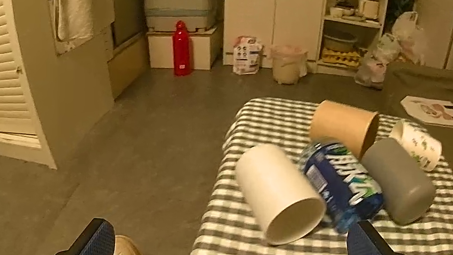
To help someone find the white cup at (282, 199), should I tell them to look left of the blue-labelled bottle at (351, 195) in the image?
A. no
B. yes
Answer:
B.
For a grab at the centre of this view, which way would the grab be too far relative to the blue-labelled bottle at (351, 195), left or right?
A. left
B. right
Answer:
A.
